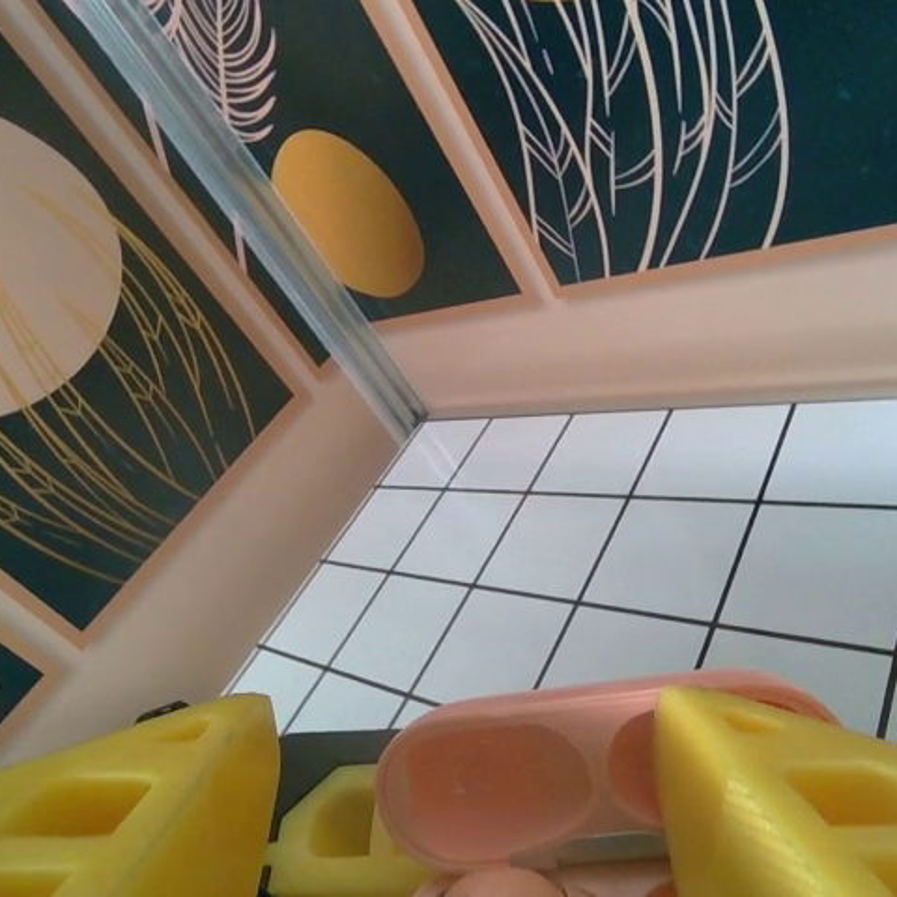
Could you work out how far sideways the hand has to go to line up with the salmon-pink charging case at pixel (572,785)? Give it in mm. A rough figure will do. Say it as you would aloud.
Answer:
Fourteen millimetres to the right
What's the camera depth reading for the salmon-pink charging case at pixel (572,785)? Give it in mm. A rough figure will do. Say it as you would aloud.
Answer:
Ninety-seven millimetres
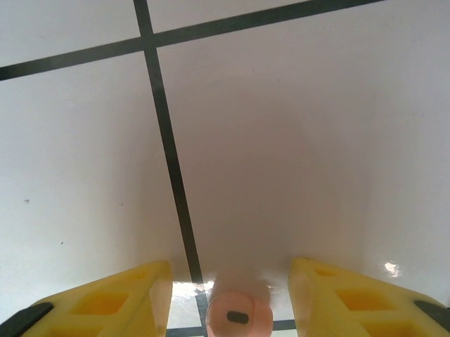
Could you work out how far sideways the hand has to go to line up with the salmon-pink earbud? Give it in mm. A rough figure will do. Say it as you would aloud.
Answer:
Three millimetres to the right
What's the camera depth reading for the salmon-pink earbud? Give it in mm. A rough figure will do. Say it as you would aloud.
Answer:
Eighty-seven millimetres
